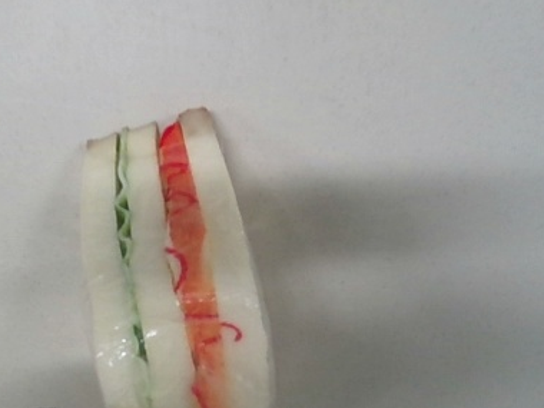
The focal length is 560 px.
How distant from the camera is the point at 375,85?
211 millimetres

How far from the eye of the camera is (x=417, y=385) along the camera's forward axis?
0.23 m

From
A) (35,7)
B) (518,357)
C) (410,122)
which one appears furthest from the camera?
(518,357)

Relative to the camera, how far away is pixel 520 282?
0.754 feet

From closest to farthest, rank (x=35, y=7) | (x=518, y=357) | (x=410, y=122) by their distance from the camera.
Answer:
(x=35, y=7) < (x=410, y=122) < (x=518, y=357)

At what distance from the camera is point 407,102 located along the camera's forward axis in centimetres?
21.3

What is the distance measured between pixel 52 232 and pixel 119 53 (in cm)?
7.1

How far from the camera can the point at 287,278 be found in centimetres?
21.8

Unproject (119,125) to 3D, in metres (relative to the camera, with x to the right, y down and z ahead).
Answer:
(-0.056, -0.029, 0.202)

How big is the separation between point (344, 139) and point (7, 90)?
0.406 feet

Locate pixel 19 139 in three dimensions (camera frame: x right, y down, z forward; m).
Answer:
(-0.093, -0.024, 0.198)

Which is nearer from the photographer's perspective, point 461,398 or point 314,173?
point 314,173

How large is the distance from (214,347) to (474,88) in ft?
0.46

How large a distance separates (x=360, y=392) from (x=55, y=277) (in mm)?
133

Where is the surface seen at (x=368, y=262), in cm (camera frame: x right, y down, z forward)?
(3.7, 2.3, 22.1)

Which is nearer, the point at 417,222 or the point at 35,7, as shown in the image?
the point at 35,7

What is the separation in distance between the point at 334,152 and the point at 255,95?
0.04 m

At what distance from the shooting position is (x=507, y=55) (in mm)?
215

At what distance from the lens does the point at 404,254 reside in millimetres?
222

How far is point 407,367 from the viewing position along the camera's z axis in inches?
9.07

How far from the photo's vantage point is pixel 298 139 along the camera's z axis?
0.21 meters

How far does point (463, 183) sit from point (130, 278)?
0.14 m
